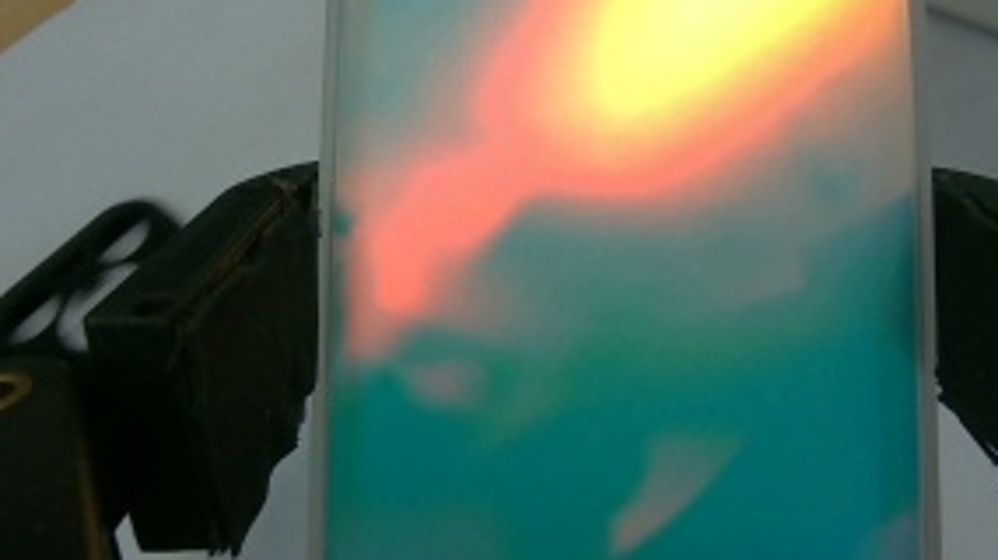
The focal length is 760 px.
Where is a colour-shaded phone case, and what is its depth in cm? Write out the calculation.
Pixel: (625, 435)
Opposite edges: (330, 185), (915, 185)
Span in pixels = 915 - 330 = 585 px
True span ≈ 6.3 cm
Depth = focal length × true span / span in pixels = 760 × 6.3 / 585 = 8.2 cm
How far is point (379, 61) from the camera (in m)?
0.082
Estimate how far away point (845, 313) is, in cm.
8.1
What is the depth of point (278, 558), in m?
0.200
